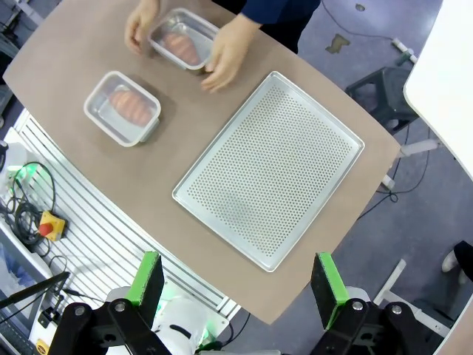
How far back from the lens is the perforated metal tray?
Looks like 25.0 inches.
Across, is the perforated metal tray bigger than 9 inches? (yes/no)
Yes.
